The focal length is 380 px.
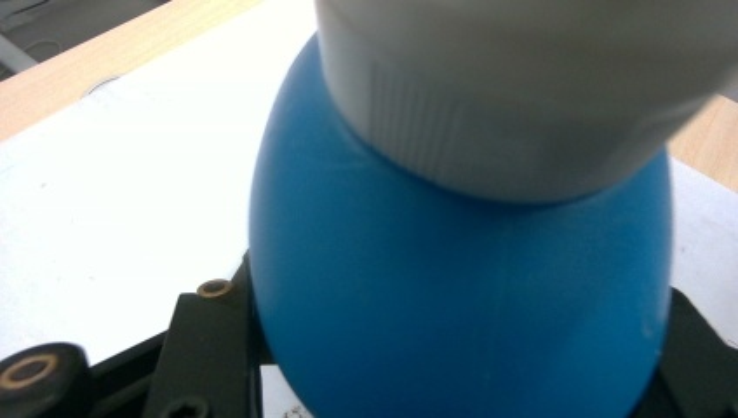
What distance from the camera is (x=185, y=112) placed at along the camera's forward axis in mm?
267

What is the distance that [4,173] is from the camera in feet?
0.78

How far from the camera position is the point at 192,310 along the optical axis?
0.08 meters

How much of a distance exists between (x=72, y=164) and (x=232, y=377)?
0.25 metres

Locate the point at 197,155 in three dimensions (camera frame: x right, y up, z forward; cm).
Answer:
(-11.3, 3.5, 24.8)

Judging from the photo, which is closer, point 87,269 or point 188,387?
point 188,387

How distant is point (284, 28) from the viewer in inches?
12.38

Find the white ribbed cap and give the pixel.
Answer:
(523, 86)

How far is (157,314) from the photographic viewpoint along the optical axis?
0.20 meters

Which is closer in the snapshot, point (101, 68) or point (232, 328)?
point (232, 328)

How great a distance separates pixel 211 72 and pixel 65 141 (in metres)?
0.11

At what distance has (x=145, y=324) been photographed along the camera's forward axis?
7.65 inches

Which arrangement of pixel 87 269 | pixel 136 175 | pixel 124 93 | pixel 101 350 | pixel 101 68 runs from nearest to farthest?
pixel 101 350 < pixel 87 269 < pixel 136 175 < pixel 124 93 < pixel 101 68

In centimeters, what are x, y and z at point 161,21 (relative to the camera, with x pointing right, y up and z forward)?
(-19.4, 17.4, 34.8)

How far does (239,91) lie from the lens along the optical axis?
0.913 ft

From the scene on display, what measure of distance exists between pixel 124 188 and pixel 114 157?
0.092 feet

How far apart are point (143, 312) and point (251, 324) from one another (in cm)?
15.5

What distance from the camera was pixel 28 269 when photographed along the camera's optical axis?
207 millimetres
